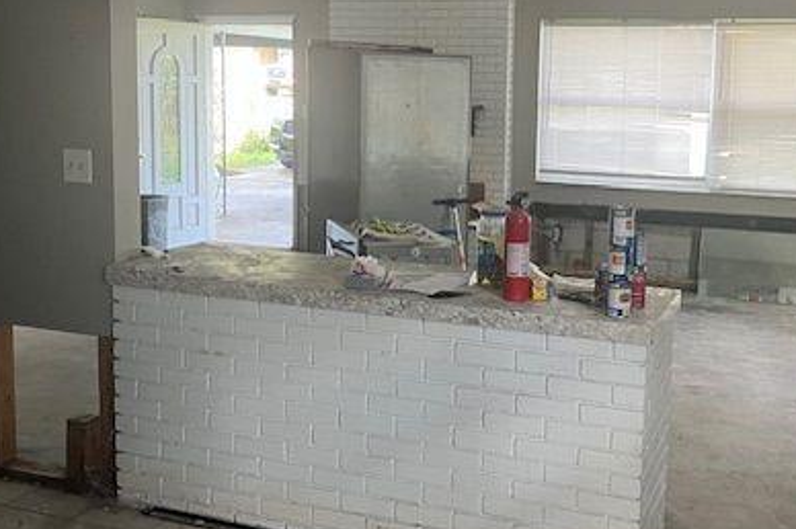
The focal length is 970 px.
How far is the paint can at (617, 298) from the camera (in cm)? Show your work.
Edges: (618, 281), (618, 318)
True size ≈ 10.9 cm
Size in the image = 318 − 281 = 37 px
Depth = focal length × true size / size in the image = 970 × 10.9 / 37 = 285.8 cm
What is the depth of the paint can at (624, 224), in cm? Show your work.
Edges: (622, 205), (622, 248)
True size ≈ 12.6 cm
Size in the image = 248 − 205 = 43 px
Depth = focal length × true size / size in the image = 970 × 12.6 / 43 = 284.2 cm
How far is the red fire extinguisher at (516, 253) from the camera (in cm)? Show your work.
Edges: (517, 191), (515, 302)
True size ≈ 33.9 cm
Size in the image = √((517 − 515)² + (302 − 191)²) = 111 px
Depth = focal length × true size / size in the image = 970 × 33.9 / 111 = 296.2 cm
